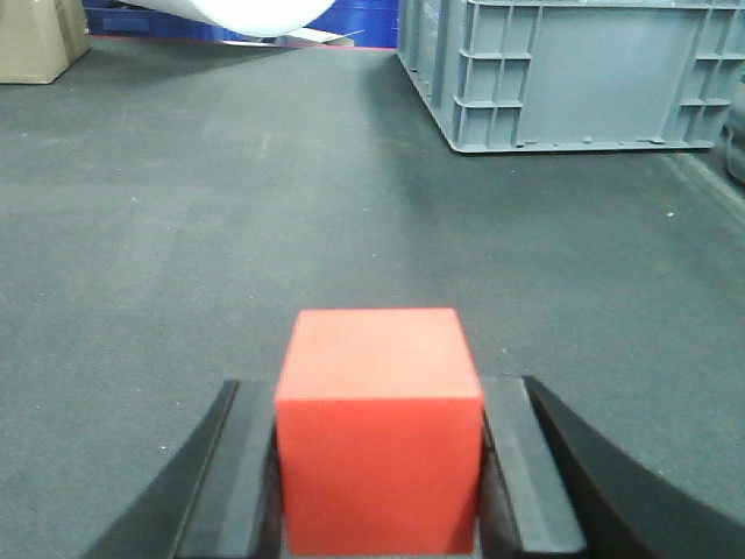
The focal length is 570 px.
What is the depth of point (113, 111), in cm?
93.7
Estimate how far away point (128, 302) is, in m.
0.534
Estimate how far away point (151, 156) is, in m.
0.803
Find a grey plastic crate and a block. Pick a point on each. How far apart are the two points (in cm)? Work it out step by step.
Grey plastic crate: pixel (518, 75), depth ≈ 78.4 cm
Block: pixel (378, 401), depth ≈ 9.3 cm
Gap in the image plane ≈ 33.5 cm
Depth gap = 78.4 - 9.3 = 69.1 cm
Straight-line distance = √(gap in the image plane² + depth gap²) = √(33.5² + 69.1²) = 76.8 cm
